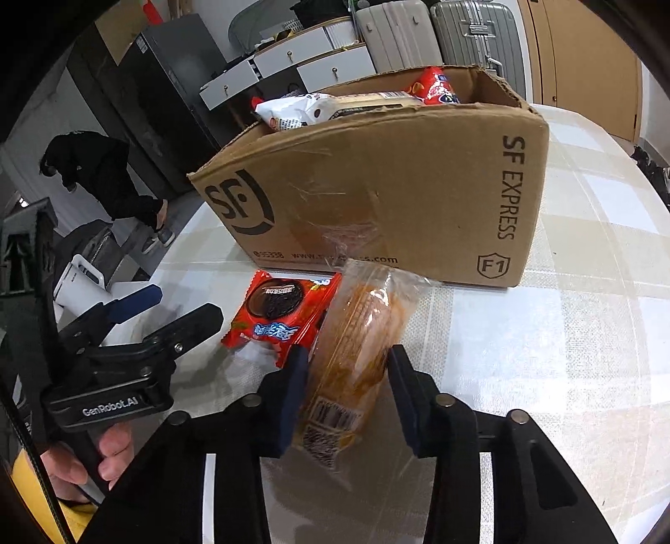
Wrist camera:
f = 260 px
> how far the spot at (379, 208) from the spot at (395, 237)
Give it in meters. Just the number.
0.020
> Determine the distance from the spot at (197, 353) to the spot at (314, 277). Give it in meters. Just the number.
0.136
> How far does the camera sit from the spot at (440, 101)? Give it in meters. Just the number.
0.166
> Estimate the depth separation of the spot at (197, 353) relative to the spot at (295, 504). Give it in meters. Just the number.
0.094
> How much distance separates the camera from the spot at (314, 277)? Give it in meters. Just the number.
0.197
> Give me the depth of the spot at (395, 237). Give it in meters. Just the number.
0.131
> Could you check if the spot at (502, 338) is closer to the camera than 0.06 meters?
no
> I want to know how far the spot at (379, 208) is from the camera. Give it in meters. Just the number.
0.118
